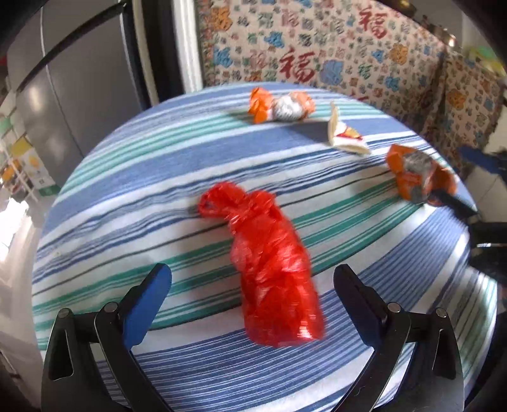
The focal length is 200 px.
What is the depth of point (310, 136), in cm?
23.0
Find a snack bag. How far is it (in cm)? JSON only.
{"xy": [294, 106], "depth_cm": 23.3}
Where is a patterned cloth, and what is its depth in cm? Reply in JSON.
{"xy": [124, 213], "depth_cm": 14.8}
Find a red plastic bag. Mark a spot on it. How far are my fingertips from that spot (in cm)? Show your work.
Where the fingertips would meet: pixel (252, 262), depth ≈ 13.1 cm
Red plastic bag: pixel (282, 313), depth ≈ 7.3 cm
Forward = object depth - fingertip depth = 7.3 - 13.1 = -5.8 cm
Right of the fingertips ≈ 1.3 cm
Down from the fingertips ≈ 0.8 cm
Total distance = √(forward² + right² + down²) = √((-5.8)² + 1.3² + 0.8²) = 6.0 cm
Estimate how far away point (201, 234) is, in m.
0.140
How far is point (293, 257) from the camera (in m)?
0.087
